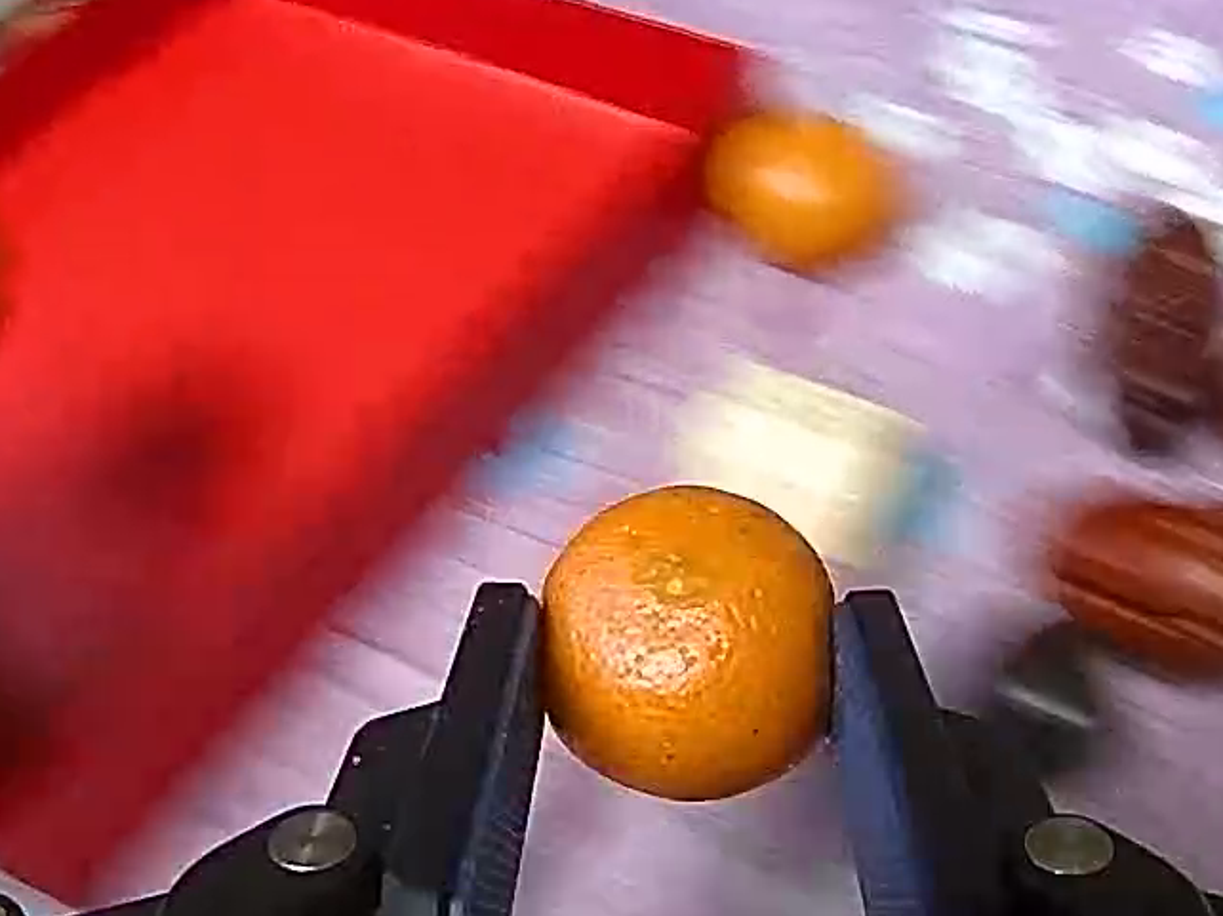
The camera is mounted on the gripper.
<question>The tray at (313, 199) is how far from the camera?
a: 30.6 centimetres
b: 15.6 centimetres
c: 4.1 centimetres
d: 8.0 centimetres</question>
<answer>a</answer>
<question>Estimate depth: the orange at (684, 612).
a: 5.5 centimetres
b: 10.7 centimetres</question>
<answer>b</answer>
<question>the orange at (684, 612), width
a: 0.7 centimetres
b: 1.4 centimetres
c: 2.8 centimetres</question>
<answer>c</answer>
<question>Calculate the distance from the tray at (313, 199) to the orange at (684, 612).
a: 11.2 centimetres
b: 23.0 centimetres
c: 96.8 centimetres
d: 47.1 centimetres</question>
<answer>b</answer>
